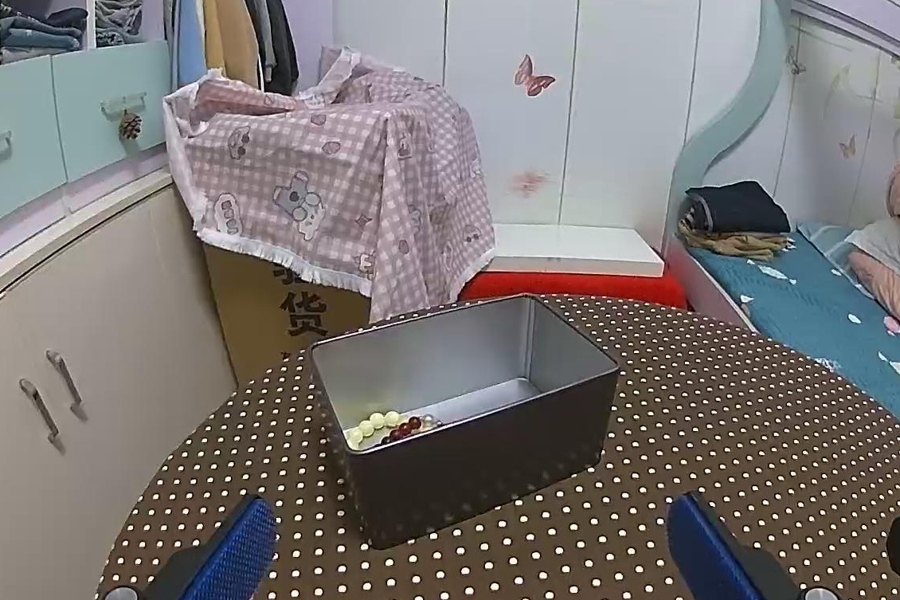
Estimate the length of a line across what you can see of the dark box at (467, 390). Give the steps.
Real size: about 11.5 cm
Edges: (439, 311), (507, 501)
Apparent size = sqrt((507 - 439)^2 + (501 - 311)^2) = 202 px
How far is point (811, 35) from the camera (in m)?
1.135
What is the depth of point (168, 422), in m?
0.817
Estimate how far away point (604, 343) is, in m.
0.390
